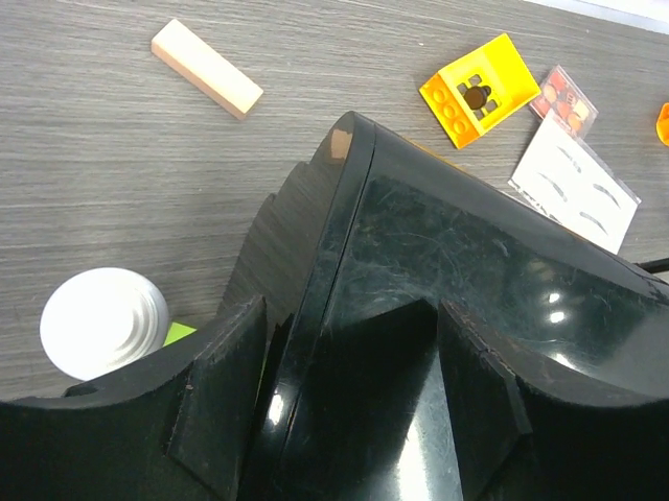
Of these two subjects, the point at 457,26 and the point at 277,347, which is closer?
the point at 277,347

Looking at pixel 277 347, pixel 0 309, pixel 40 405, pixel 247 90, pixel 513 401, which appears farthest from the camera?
pixel 247 90

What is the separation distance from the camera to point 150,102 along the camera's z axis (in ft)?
1.013

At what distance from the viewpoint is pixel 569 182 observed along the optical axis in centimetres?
44.4

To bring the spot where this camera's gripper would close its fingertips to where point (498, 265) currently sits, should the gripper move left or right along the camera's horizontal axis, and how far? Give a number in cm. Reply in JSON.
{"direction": "right", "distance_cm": 5.5}

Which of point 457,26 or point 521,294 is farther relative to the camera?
point 457,26

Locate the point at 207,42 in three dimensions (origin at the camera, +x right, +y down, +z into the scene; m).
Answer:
(-0.091, -0.151, 0.331)

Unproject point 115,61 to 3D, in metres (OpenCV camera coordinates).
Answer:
(-0.145, -0.126, 0.305)

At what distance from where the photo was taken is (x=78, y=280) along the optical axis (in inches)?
6.13

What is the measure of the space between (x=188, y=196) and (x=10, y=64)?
0.128 m

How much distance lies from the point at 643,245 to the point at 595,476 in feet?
1.739

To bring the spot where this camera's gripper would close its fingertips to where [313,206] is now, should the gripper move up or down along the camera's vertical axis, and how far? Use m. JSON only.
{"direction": "up", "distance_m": 0.034}

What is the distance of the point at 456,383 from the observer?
115 millimetres

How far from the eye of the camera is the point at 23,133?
0.279m

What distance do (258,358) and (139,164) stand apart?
0.215 m

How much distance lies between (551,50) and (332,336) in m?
0.479

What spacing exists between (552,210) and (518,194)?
0.042m

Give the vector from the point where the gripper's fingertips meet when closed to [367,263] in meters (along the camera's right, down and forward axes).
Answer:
(0.005, -0.015, -0.007)

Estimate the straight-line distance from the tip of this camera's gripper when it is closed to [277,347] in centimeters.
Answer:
2.8

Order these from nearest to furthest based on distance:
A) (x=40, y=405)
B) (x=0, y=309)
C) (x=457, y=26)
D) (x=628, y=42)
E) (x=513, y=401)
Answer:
(x=40, y=405)
(x=513, y=401)
(x=0, y=309)
(x=457, y=26)
(x=628, y=42)

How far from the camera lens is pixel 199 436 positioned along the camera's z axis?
3.37 inches

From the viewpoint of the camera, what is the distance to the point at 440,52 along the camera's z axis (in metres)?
0.414

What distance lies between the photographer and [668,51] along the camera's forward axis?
1.850 feet

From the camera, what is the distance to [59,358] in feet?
0.523

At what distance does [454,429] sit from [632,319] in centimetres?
12.0

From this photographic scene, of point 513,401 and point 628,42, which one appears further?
point 628,42

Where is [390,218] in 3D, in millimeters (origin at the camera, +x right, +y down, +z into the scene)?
(18, -10, 148)
